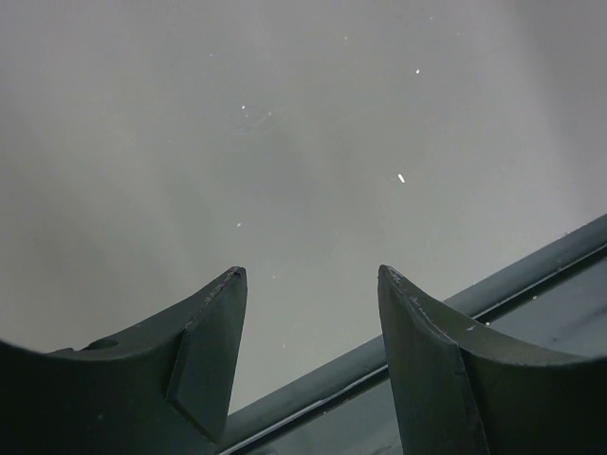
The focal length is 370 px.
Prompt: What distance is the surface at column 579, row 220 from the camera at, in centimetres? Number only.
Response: 35.0

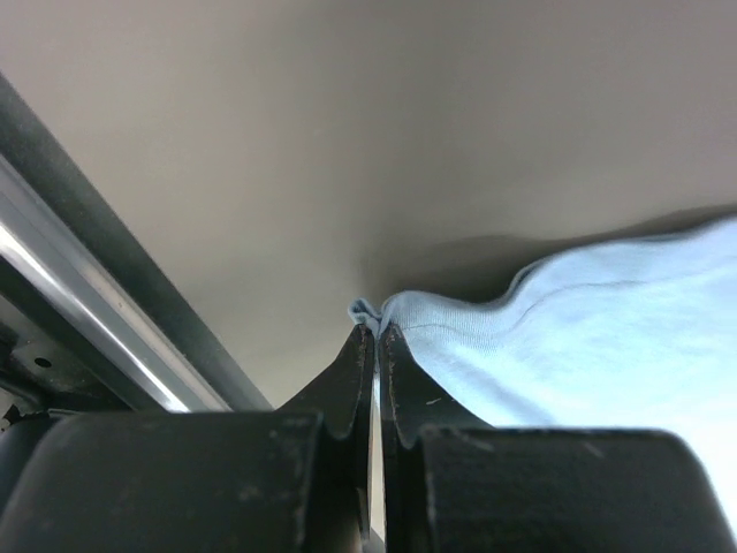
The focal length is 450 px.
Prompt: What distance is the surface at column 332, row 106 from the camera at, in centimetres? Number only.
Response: 12.3

